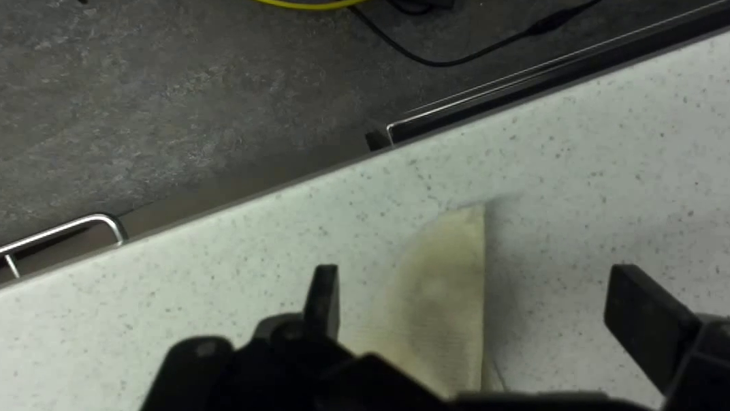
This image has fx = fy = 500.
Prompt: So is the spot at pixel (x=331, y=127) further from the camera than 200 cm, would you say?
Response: no

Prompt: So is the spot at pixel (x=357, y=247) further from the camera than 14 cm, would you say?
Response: yes

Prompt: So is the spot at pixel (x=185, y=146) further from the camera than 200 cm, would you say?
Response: no

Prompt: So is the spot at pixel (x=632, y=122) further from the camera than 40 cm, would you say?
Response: no

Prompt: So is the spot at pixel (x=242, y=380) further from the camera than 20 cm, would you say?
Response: no

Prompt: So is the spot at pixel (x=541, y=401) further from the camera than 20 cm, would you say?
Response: no

